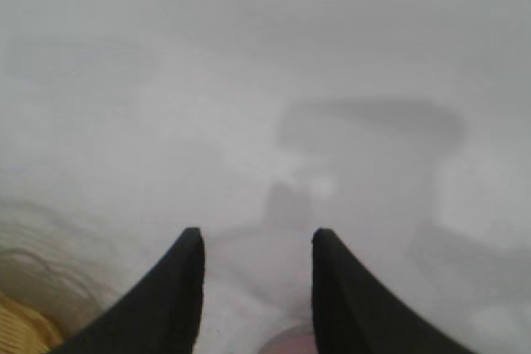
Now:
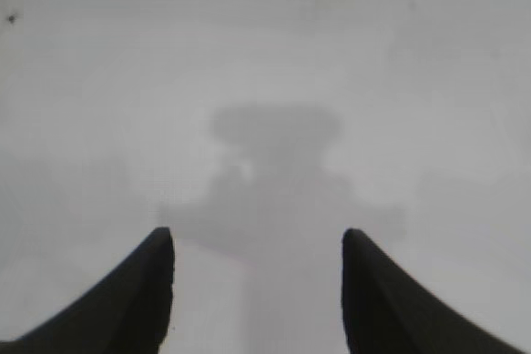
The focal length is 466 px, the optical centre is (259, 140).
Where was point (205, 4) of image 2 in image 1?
out of view
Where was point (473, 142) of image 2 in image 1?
out of view
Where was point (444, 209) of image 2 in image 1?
out of view
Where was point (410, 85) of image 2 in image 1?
out of view
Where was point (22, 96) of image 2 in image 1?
out of view
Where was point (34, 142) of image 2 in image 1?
out of view
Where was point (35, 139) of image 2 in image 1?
out of view
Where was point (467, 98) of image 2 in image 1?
out of view
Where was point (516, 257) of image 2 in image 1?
out of view
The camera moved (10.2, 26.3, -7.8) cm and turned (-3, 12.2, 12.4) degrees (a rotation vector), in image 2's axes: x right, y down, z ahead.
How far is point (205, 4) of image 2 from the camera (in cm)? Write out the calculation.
Same point in image 1: out of view, so can't triangulate
Depth ≈ 31.1 cm
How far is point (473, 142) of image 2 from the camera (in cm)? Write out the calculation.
Same point in image 1: out of view, so can't triangulate
Depth ≈ 30.5 cm
